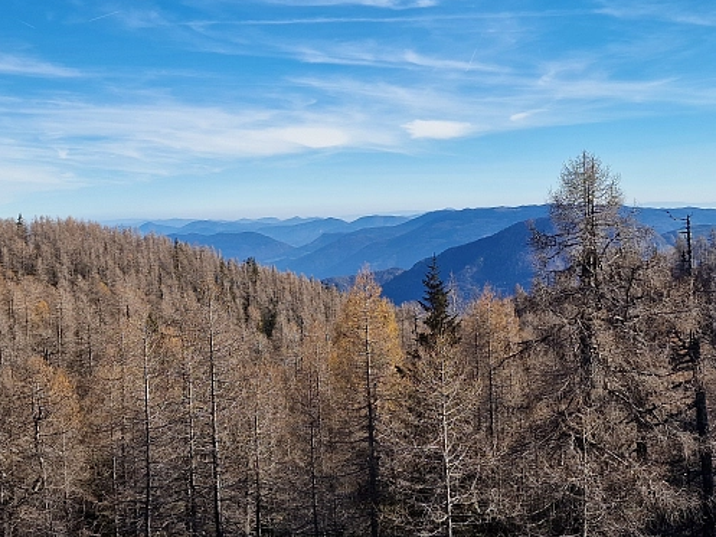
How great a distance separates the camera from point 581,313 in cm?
1770

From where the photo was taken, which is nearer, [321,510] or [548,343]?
[548,343]

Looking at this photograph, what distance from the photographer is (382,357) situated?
2971 centimetres

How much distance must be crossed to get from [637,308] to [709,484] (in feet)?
36.8

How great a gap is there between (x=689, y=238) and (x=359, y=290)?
54.7ft

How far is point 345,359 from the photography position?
36987mm

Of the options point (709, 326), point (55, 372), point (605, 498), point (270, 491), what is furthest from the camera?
point (55, 372)

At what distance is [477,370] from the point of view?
39.7 metres

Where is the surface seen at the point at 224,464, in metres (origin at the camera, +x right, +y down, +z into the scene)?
(-6.53, 9.43, 31.73)

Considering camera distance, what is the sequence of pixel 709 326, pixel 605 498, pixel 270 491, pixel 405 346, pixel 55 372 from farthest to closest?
pixel 405 346, pixel 55 372, pixel 270 491, pixel 709 326, pixel 605 498

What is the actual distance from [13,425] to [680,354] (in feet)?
97.3

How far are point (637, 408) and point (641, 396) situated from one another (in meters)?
0.36

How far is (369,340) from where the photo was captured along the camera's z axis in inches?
1099

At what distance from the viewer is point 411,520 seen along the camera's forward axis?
26858 mm

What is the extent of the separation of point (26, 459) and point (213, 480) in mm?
9384

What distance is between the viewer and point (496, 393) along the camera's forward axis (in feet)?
127

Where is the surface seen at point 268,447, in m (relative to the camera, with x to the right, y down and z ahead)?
(-4.44, 8.69, 32.24)

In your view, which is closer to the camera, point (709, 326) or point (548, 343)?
point (548, 343)

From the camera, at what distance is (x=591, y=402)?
58.0 ft

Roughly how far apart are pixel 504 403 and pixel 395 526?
8.68 m

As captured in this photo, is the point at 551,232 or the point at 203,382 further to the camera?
the point at 203,382

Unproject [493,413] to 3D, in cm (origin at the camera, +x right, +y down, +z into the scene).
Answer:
(714, 786, 3686)

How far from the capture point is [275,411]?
3940cm
